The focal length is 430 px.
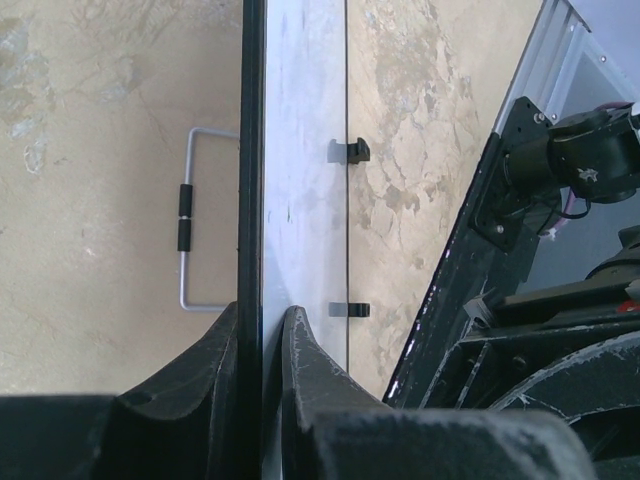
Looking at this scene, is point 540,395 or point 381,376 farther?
point 381,376

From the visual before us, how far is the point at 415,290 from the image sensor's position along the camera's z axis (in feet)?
1.519

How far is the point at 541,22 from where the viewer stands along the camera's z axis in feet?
2.020

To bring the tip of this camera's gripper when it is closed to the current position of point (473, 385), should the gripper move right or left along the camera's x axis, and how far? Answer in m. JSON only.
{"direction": "right", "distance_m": 0.085}

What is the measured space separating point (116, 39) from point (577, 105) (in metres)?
0.604

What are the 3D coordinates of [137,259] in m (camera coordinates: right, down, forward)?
(-0.143, 0.015, 0.326)

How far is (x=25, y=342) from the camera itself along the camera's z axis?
284mm

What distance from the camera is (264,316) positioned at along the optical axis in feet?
0.359

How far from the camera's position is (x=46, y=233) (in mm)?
296

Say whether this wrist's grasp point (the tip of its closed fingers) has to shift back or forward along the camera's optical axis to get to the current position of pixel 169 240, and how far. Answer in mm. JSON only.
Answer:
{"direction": "forward", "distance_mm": 193}

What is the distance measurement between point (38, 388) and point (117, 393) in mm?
53

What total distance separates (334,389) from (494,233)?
48.2cm

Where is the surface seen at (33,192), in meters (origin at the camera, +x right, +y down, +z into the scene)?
(-0.207, -0.034, 0.295)

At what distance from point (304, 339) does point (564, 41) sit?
0.702 metres

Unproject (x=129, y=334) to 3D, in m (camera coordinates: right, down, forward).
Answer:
(-0.147, 0.073, 0.319)

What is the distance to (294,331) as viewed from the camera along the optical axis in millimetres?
112

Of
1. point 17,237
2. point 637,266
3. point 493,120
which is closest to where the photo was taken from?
point 637,266

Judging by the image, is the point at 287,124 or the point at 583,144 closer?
the point at 287,124

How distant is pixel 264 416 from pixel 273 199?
0.188ft

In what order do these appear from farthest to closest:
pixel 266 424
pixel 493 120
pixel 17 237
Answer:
pixel 493 120 > pixel 17 237 > pixel 266 424

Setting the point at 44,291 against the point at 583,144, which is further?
the point at 583,144

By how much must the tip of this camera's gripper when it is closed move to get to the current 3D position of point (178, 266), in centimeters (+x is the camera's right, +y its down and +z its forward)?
(-9.6, -0.4, 19.4)

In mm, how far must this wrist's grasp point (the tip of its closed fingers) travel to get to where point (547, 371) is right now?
98

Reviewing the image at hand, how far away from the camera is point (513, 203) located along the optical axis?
1.738ft

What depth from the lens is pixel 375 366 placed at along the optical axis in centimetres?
42.9

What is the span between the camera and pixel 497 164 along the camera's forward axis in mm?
529

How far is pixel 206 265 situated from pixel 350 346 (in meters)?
0.161
